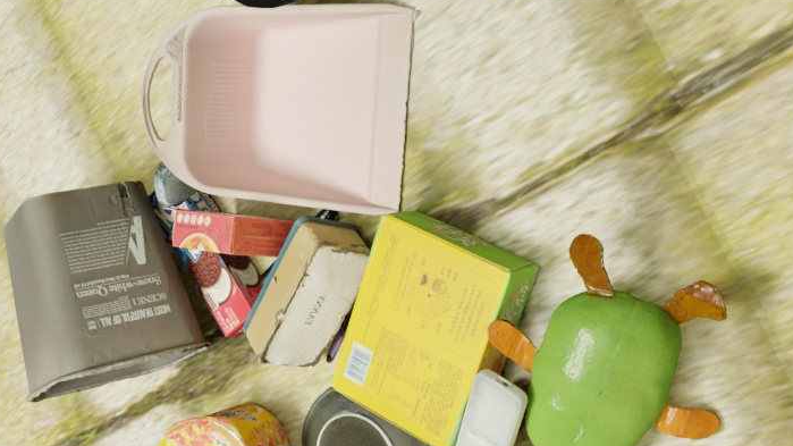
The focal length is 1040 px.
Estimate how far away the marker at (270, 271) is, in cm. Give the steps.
Edge pixels: (261, 279), (339, 211)
Actual size parallel to the image plane ~ 11.9 cm
Size in the image = sqrt((339 - 261)**2 + (279 - 211)**2) = 103 px
Distance = focal length * actual size / size in the image = 1040 * 11.9 / 103 = 120.2 cm
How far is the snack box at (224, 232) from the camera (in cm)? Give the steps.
Edge pixels: (172, 228), (285, 240)
Actual size parallel to the image plane ~ 12.9 cm
Size in the image = sqrt((285 - 172)**2 + (240 - 228)**2) = 114 px
Distance = focal length * actual size / size in the image = 1040 * 12.9 / 114 = 117.7 cm
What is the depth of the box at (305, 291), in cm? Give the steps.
Edge pixels: (339, 222), (276, 365)
Actual size parallel to the image plane ~ 17.2 cm
Size in the image = sqrt((339 - 276)**2 + (365 - 222)**2) = 156 px
Distance = focal length * actual size / size in the image = 1040 * 17.2 / 156 = 114.7 cm
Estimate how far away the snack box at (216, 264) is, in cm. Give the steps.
Edge pixels: (153, 193), (241, 333)
Actual size parallel to the image plane ~ 20.0 cm
Size in the image = sqrt((241 - 153)**2 + (333 - 193)**2) = 165 px
Distance = focal length * actual size / size in the image = 1040 * 20.0 / 165 = 126.1 cm
